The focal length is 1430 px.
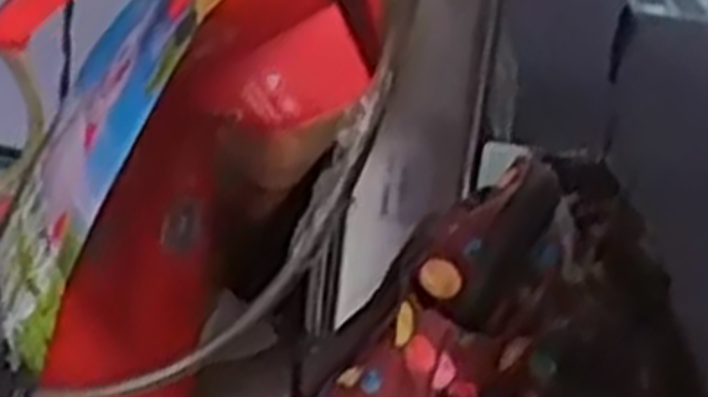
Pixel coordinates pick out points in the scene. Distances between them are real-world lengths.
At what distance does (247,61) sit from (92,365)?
0.564 feet

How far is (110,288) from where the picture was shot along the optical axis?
27.56 inches

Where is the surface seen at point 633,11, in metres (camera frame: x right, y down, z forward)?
(0.416, -0.280, 2.168)

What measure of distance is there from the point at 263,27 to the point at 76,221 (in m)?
0.14

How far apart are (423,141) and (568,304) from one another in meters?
0.21

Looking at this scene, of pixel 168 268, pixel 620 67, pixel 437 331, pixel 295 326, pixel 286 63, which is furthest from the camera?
pixel 620 67

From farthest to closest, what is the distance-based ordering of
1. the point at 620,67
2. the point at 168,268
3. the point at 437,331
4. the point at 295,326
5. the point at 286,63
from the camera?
the point at 620,67 → the point at 295,326 → the point at 168,268 → the point at 286,63 → the point at 437,331

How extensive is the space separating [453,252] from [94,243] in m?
0.21

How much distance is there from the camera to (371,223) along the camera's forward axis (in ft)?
2.47

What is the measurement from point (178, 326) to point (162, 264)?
48 mm

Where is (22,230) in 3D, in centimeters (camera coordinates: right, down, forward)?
(-17.9, 1.8, 76.6)

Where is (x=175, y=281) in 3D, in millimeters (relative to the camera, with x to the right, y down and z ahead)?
(-93, 43, 749)

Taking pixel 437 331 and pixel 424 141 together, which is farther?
pixel 424 141

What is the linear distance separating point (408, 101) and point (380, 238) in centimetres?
7.5

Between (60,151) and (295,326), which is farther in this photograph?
(295,326)

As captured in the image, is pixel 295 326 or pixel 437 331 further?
pixel 295 326

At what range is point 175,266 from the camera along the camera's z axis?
73.9 centimetres

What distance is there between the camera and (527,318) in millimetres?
545

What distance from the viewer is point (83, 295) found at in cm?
69.4

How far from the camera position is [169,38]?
2.136 ft

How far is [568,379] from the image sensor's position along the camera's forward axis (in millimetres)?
569

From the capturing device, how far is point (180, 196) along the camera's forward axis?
0.71 meters

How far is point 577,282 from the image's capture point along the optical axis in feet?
1.87
